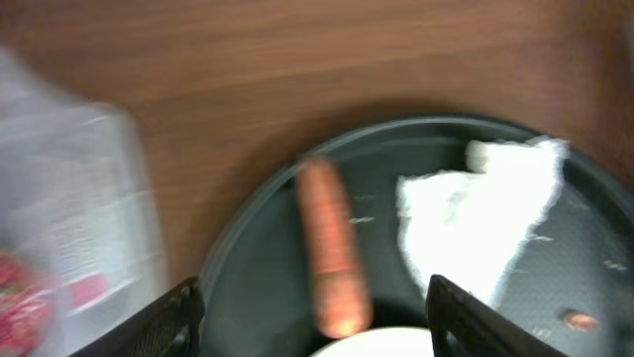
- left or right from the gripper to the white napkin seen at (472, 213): right
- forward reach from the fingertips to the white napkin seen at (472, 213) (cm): 12
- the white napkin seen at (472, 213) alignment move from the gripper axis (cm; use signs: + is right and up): 11, -5
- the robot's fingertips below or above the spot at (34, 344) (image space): above
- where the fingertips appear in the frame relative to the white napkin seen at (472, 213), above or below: below
